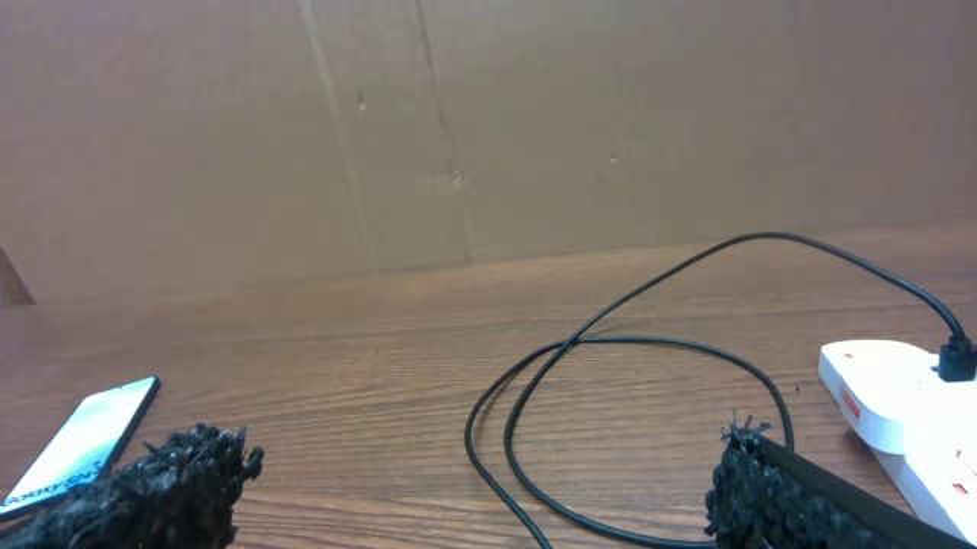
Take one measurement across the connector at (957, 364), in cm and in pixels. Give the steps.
Actual size ≈ 2.3 cm
Opposite edges: (957, 337), (957, 380)
Size in pixels = 380 − 337 = 43 px
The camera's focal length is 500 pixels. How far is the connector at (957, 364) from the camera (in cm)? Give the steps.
Distance = focal length × actual size / size in pixels = 500 × 2.3 / 43 = 26.7 cm
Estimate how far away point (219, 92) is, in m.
0.64
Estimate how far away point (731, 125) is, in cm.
53.6
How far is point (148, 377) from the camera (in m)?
0.56
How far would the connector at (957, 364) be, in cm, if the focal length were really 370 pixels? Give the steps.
Distance = focal length × actual size / size in pixels = 370 × 2.3 / 43 = 19.8 cm
